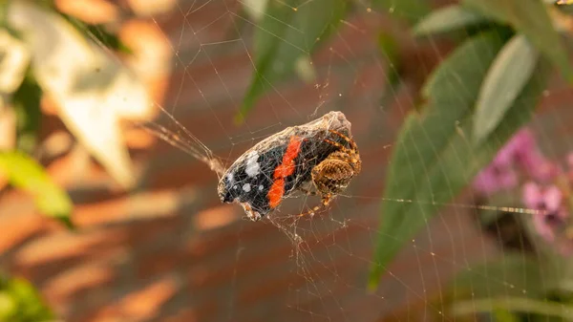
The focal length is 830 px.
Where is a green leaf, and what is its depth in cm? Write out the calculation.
Position in the image: (443, 143)
Opposite edges: (369, 285), (502, 42)
Span in the image = √((502 − 369)² + (285 − 42)²) = 277 px
Physical span ≈ 8.0 cm
Depth = focal length × physical span / span in the image = 830 × 8.0 / 277 = 24.0 cm
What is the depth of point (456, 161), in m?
0.24
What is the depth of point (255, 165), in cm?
19.1
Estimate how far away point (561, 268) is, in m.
0.34
